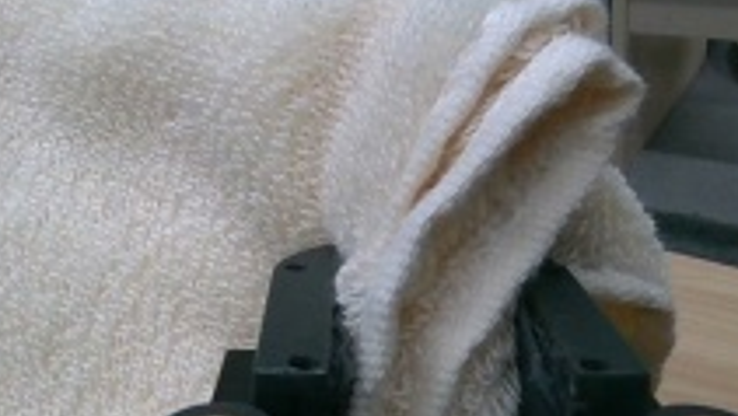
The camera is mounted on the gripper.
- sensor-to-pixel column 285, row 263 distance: 3.7 in
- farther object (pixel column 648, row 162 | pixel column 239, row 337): pixel column 648, row 162
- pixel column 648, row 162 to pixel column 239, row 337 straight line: 64.7 in
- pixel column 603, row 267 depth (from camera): 4.1 in
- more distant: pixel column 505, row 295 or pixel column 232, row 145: pixel column 232, row 145
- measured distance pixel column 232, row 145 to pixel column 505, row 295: 1.8 in
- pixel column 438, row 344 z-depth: 3.4 in
